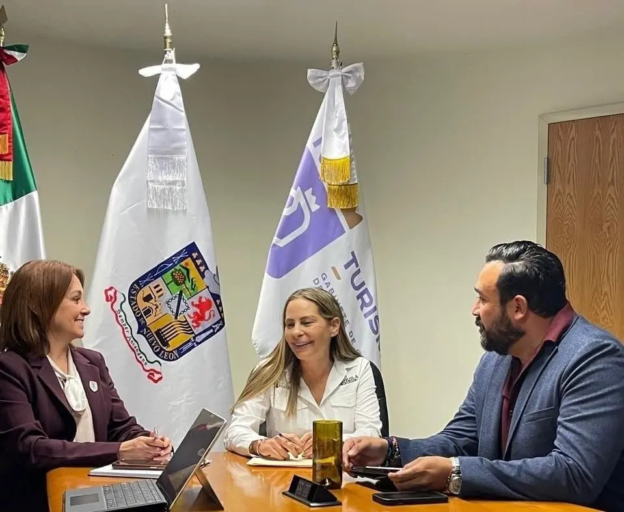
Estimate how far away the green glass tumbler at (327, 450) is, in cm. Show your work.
Opposite edges: (328, 419), (327, 487)
Actual size: about 16.0 cm
Size in pixels = sqrt((328 - 327)^2 + (487 - 419)^2) = 68 px
Focal length: about 730 px
Distance from the camera = focal length * actual size / size in pixels = 730 * 16.0 / 68 = 171.8 cm
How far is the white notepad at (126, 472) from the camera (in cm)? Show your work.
Opposite edges: (89, 470), (162, 472)
Actual size: about 18.9 cm
Size in pixels = sqrt((162 - 89)^2 + (472 - 470)^2) = 73 px
Distance from the camera = focal length * actual size / size in pixels = 730 * 18.9 / 73 = 189.0 cm
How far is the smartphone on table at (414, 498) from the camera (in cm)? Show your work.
Opposite edges: (372, 499), (448, 497)
Actual size: about 16.7 cm
Size in pixels = sqrt((448 - 372)^2 + (499 - 497)^2) = 76 px
Distance from the camera = focal length * actual size / size in pixels = 730 * 16.7 / 76 = 160.4 cm
